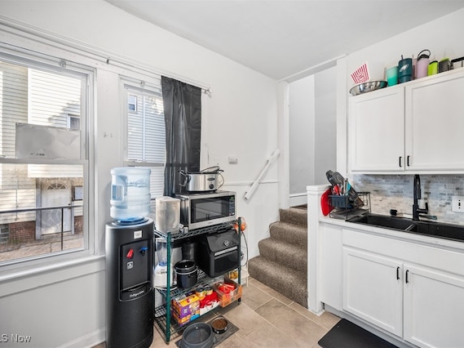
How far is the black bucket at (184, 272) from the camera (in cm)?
174.2
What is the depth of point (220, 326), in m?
1.743
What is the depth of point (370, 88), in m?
1.952
